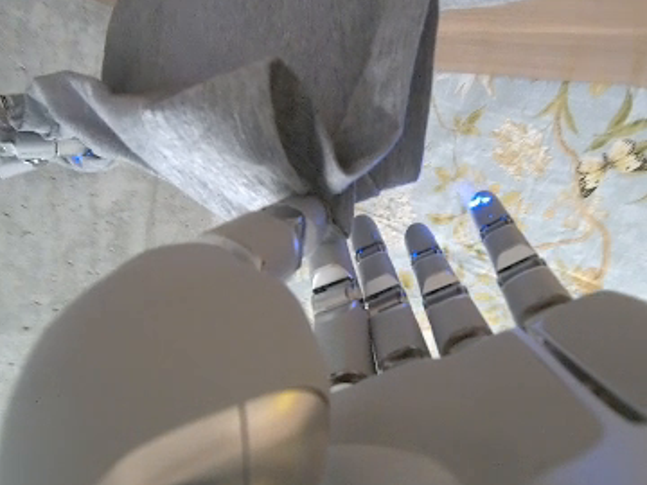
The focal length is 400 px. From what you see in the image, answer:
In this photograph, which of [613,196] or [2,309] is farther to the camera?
[2,309]

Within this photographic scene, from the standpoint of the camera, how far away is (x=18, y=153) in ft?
1.37

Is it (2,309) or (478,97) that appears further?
(2,309)

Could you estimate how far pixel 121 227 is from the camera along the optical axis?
923 millimetres

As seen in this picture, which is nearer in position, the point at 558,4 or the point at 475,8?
the point at 558,4

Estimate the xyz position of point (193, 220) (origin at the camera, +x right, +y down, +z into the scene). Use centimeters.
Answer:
(-31.7, -4.8, 104.5)

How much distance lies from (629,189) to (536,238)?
125 mm

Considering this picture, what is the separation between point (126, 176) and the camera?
35.67 inches

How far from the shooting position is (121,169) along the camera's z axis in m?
0.90

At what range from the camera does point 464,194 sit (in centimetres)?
62.8

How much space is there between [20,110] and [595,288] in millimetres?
685

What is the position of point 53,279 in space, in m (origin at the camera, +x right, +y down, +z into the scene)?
(-0.526, 0.071, 0.850)

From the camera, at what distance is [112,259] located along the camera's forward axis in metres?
0.93

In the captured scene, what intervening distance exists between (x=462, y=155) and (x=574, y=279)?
241 mm

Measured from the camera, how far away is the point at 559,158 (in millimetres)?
536

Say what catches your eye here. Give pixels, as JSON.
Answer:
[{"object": "shorts", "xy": [284, 63]}]

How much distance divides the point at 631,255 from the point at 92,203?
0.95 metres

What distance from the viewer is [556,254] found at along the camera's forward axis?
1.763ft
